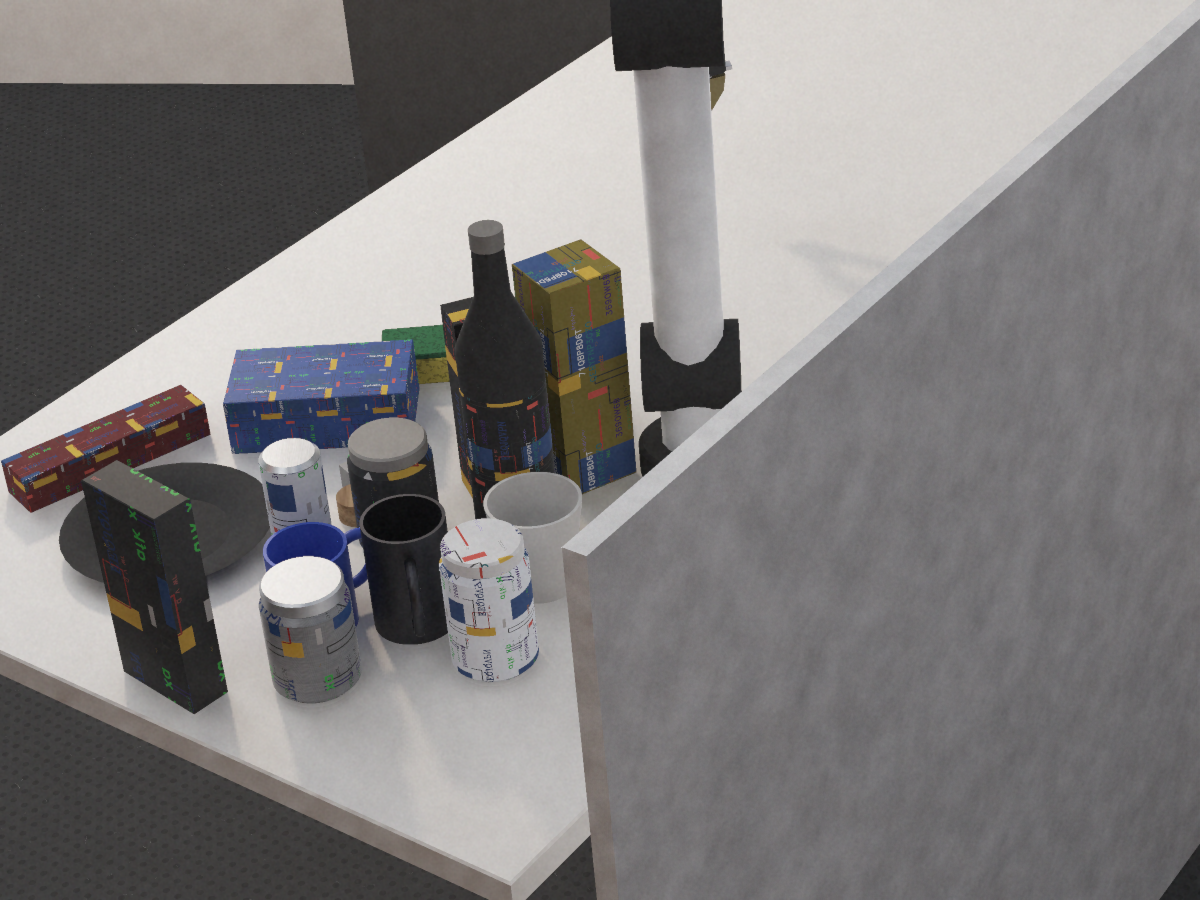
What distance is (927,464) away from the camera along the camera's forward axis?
204.2cm

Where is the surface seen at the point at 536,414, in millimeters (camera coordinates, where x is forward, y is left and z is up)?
(2205, 55, 31)

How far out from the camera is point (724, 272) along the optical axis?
264.7 centimetres

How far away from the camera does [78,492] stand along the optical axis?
2389 millimetres

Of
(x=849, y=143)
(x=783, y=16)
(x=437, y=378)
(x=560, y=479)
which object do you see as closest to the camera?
(x=560, y=479)

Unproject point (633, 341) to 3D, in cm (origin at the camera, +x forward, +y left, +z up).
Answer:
(254.4, -3.4, 10.9)

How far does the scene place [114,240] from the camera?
173.41 inches

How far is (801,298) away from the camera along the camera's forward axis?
2591 millimetres

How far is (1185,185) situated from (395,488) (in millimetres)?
780

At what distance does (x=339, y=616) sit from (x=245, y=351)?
1.598 feet

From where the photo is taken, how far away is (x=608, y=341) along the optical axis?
225.9 cm

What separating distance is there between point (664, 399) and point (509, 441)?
0.15 meters

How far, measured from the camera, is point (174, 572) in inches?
79.75

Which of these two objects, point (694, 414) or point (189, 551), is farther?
point (694, 414)

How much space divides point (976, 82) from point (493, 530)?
3.796 ft

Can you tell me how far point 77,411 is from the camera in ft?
8.24

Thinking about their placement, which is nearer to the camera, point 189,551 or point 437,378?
point 189,551

